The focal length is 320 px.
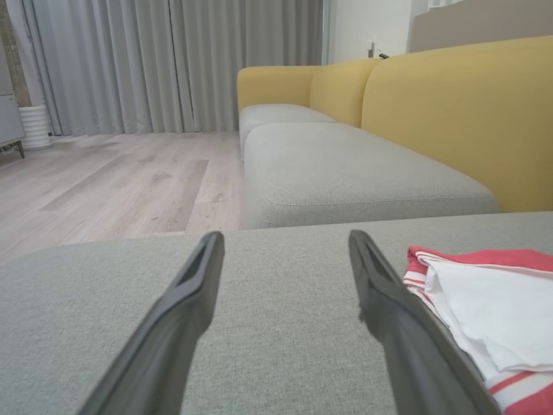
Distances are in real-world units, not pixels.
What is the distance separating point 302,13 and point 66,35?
2374 mm

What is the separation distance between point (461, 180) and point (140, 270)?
2.320 feet

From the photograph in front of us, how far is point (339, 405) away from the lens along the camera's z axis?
187 mm

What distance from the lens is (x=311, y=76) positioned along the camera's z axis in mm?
2659

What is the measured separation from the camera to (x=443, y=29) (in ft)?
4.636

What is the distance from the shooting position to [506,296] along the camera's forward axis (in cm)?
24.0

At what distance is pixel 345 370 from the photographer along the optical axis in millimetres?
209

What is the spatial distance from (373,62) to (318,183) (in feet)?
3.937

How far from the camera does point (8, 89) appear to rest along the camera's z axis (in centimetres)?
270.7

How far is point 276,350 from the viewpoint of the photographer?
0.742ft

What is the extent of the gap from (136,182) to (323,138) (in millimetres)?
1240

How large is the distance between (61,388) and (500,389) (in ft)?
0.916

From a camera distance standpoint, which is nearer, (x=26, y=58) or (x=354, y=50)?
(x=354, y=50)

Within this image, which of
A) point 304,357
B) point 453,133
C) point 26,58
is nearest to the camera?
point 304,357

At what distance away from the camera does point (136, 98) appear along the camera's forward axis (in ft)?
11.114

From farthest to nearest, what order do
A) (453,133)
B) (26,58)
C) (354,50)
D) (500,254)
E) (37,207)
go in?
1. (26,58)
2. (354,50)
3. (37,207)
4. (453,133)
5. (500,254)

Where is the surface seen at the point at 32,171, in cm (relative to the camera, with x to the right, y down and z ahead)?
(-162.5, -23.9, 209.7)

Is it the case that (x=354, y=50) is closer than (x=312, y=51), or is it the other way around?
(x=354, y=50)

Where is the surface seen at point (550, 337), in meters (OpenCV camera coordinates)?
(0.190, 0.090, 0.203)

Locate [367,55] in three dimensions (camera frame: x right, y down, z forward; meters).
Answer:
(0.656, -1.092, 2.245)

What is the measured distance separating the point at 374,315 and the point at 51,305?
1.052ft

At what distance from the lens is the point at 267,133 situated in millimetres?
1283

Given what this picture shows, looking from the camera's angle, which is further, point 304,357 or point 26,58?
point 26,58
